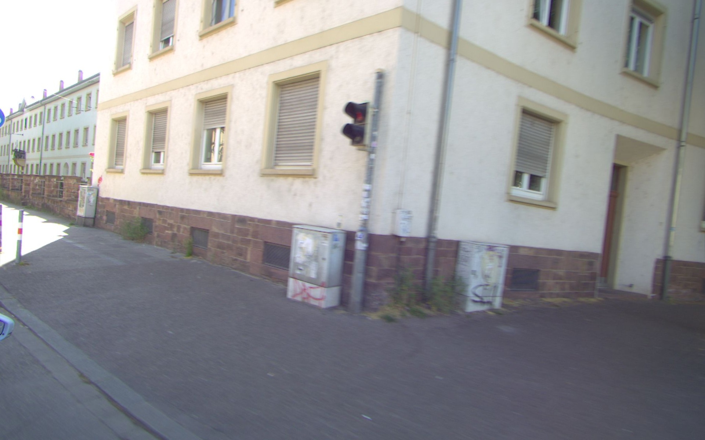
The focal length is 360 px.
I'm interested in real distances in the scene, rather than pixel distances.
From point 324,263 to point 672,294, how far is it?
9248mm

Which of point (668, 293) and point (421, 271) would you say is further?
point (668, 293)

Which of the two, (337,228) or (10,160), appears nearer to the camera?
(337,228)

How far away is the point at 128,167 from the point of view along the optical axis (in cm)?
1065

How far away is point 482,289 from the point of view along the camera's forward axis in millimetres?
5735

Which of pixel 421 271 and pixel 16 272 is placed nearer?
pixel 421 271

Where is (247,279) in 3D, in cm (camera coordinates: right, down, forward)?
(-195, 88, 663)

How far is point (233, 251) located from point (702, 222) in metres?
11.5

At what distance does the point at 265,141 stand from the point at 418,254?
3.49 m

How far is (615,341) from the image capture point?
17.0 feet

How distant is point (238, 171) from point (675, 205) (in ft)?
33.1

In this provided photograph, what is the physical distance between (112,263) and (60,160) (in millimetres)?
39959

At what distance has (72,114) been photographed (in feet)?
114

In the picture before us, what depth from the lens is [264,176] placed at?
669 cm

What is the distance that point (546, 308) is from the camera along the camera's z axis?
6.57 meters

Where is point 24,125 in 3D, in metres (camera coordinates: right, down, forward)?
(-43.98, -13.44, 48.39)

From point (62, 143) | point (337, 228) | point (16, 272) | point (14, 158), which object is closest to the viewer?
point (337, 228)

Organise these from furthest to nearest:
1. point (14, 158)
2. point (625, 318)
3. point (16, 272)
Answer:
1. point (14, 158)
2. point (625, 318)
3. point (16, 272)

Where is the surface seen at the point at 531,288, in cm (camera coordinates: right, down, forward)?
(342, 108, 698)

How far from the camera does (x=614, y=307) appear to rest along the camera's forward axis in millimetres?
7424

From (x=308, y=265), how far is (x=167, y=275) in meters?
2.97

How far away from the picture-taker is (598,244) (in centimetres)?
784

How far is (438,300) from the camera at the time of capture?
530 centimetres
